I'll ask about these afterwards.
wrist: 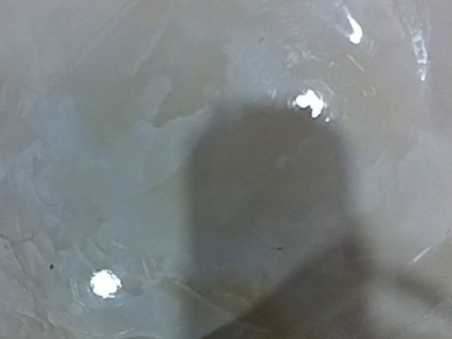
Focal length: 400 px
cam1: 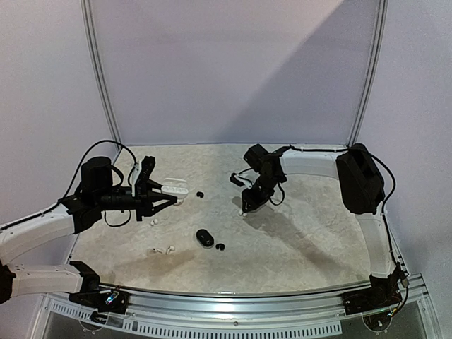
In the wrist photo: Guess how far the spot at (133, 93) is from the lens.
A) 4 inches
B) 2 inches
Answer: A) 4 inches
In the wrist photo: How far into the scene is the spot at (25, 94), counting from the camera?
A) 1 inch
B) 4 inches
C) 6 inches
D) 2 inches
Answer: B) 4 inches
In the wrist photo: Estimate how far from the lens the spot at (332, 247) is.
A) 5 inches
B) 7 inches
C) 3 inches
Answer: C) 3 inches
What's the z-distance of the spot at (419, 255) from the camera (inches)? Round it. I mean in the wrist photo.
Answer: 3 inches
